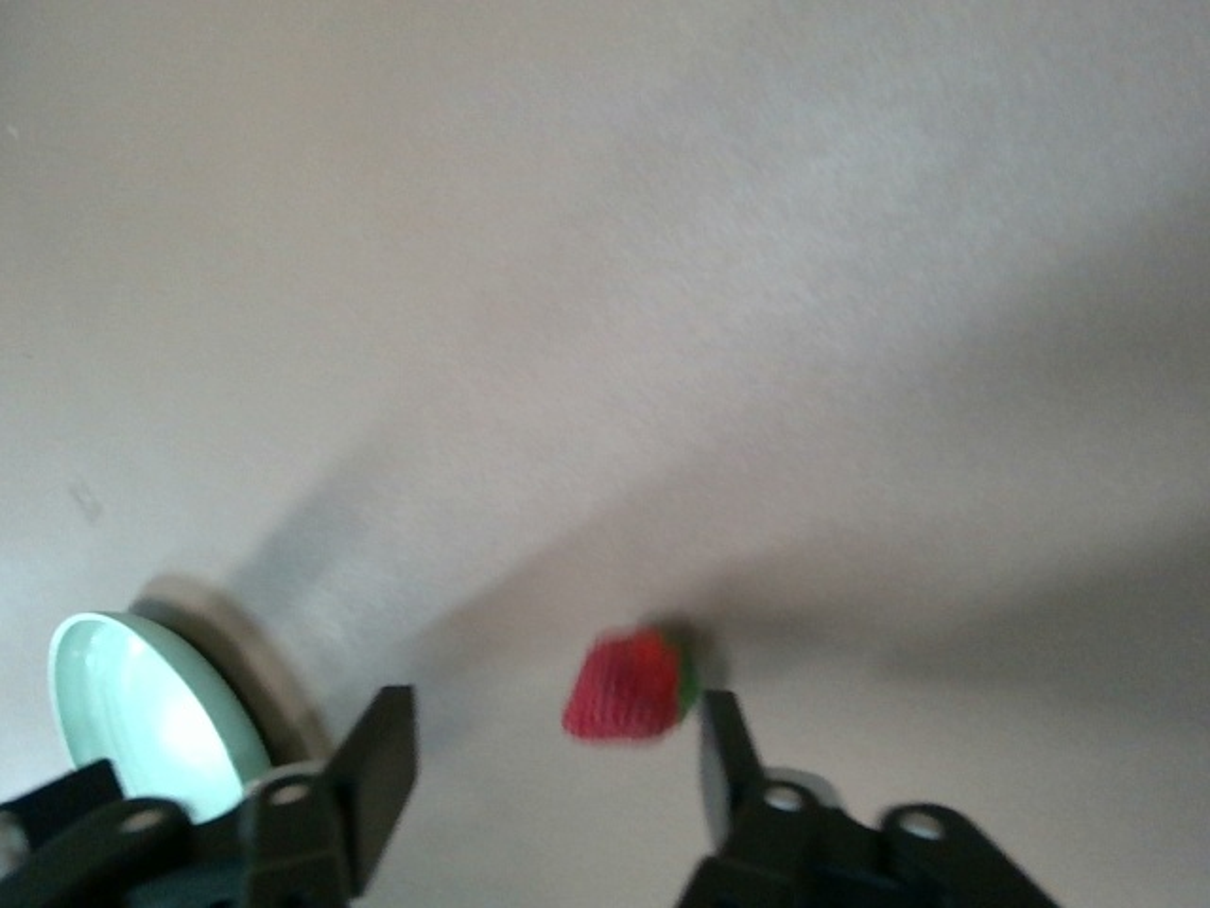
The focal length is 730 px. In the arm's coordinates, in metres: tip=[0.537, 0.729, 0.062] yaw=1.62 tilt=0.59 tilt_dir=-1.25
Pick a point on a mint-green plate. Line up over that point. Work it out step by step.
Mint-green plate: pixel (144, 704)
Going straight down, the gripper lands at: (623, 668)
Offset right in the picture ≈ -0.323 m
Offset up in the picture ≈ -0.135 m
Picture right, in the arm's axes = (cos(yaw), sin(yaw)) = (cos(1.62), sin(1.62)) = (-0.049, 0.999)
Picture up, in the arm's axes = (-sin(yaw), cos(yaw)) = (-0.999, -0.049)
Move = offset right * picture right + offset up * picture up = -0.323 * (-0.049, 0.999) + (-0.135) * (-0.999, -0.049) = (0.151, -0.316) m
Target = tip + move = (0.537, 0.729) + (0.151, -0.316) = (0.688, 0.413) m
Length of the move = sqrt(0.151^2 + (-0.316)^2) = 0.350 m
Lined up before moving (within 0.02 m)? 0.350 >= 0.02, so no
